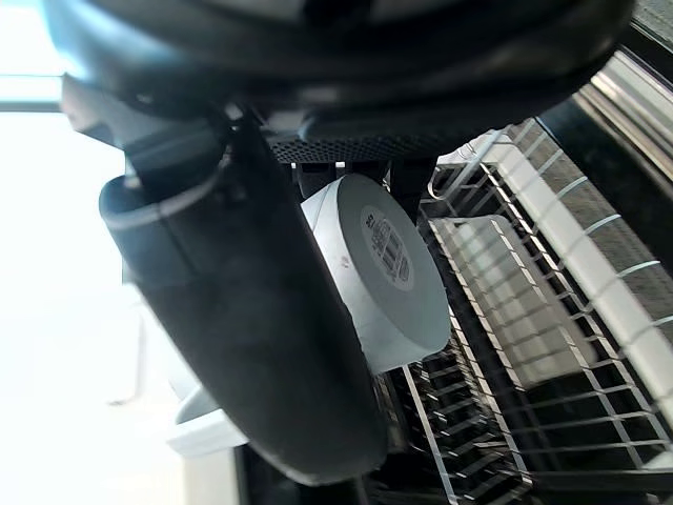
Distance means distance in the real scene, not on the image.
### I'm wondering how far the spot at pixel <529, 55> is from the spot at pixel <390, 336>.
6.3 centimetres.

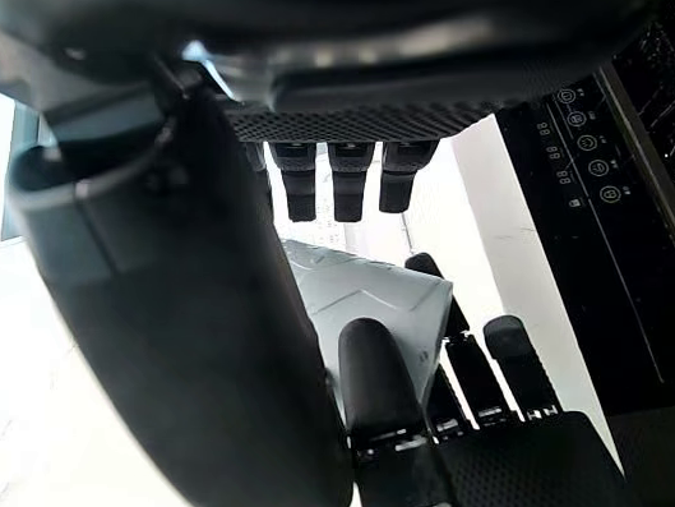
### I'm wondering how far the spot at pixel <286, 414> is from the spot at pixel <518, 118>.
42.1 centimetres.

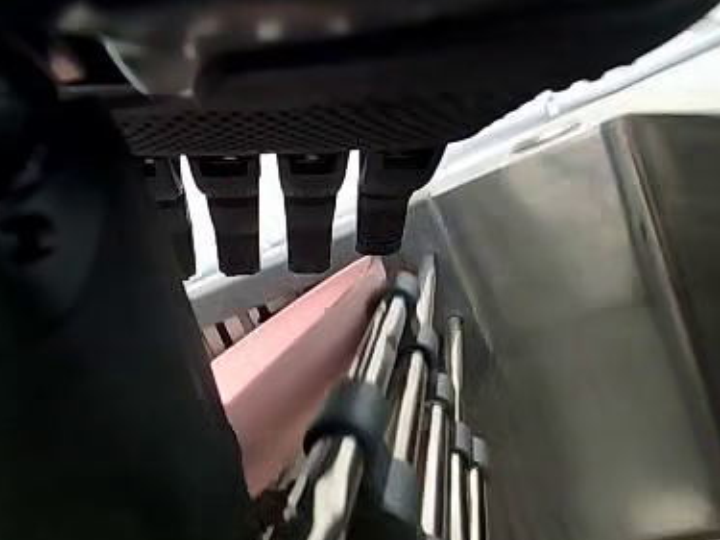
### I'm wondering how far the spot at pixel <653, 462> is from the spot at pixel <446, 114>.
29.1 centimetres.

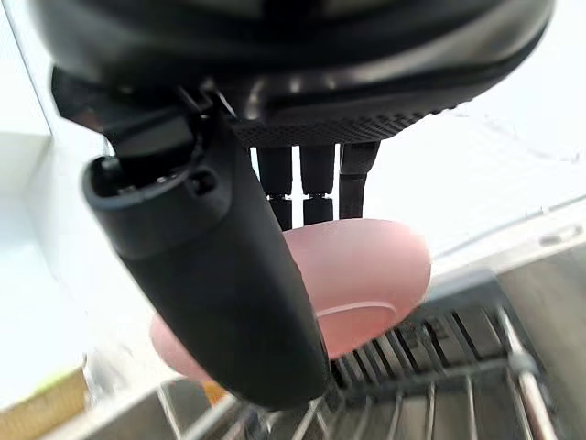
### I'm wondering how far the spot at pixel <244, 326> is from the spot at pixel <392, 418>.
26.2 centimetres.

